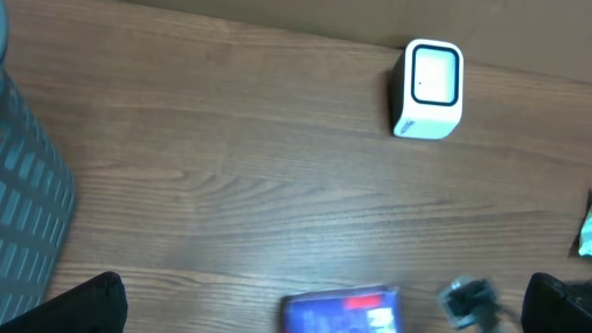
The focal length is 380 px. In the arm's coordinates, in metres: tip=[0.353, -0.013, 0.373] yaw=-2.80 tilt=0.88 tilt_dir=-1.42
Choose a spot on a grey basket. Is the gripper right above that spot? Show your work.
Grey basket: at (8, 181)
Where the gripper would land: (243, 315)
Gap right in the image ≈ -0.192 m
Gap up in the image ≈ 0.090 m
Image right, in the arm's axes = (cos(yaw), sin(yaw)) = (cos(-2.80), sin(-2.80)) = (-0.942, -0.335)
Image up, in the arm's axes = (-sin(yaw), cos(yaw)) = (0.335, -0.942)
Move = gap right · image right + gap up · image up = -0.192 · (-0.942, -0.335) + 0.090 · (0.335, -0.942) = (0.211, -0.020) m
Goal = tip + move = (0.353, -0.013) + (0.211, -0.020) = (0.564, -0.033) m
Distance to move = √(0.211² + (-0.020)²) = 0.212 m
Lined up (within 0.02 m)? 0.212 ≥ 0.02, so no
